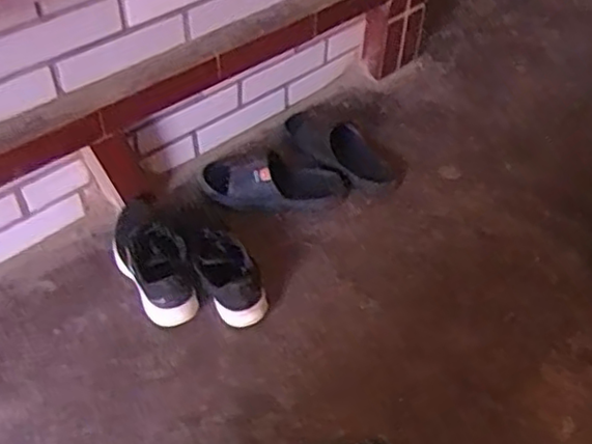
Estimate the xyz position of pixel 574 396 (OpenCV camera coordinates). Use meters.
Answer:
(0.465, 0.291, 1.128)

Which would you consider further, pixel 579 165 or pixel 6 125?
pixel 579 165

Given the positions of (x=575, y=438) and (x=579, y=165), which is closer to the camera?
(x=575, y=438)

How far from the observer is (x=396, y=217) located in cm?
134.6

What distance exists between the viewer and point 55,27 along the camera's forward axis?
3.410 feet

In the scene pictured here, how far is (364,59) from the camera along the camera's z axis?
62.97 inches

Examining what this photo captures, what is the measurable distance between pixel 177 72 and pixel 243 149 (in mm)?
277

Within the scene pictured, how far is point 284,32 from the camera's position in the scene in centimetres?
131.4

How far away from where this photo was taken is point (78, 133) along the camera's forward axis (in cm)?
111.6

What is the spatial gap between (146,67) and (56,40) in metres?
0.15

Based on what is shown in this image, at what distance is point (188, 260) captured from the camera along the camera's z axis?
1.16 m

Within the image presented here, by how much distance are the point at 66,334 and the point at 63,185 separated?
25.4cm

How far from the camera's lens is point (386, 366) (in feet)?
3.75

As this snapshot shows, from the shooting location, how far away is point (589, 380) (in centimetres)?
114.9

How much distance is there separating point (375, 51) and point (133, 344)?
2.845 ft

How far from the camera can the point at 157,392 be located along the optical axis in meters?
1.09

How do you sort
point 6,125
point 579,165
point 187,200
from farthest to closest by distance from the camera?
1. point 579,165
2. point 187,200
3. point 6,125

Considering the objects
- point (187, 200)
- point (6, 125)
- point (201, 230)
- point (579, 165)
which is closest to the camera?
point (6, 125)

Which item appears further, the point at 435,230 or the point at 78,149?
the point at 435,230

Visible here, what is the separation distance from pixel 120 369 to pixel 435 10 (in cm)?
124.5

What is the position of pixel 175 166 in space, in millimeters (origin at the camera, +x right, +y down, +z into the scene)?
(-237, -109, 1395)

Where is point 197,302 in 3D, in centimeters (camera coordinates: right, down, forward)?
(-15.9, 13.1, 113.8)

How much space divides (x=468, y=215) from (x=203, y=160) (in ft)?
1.75
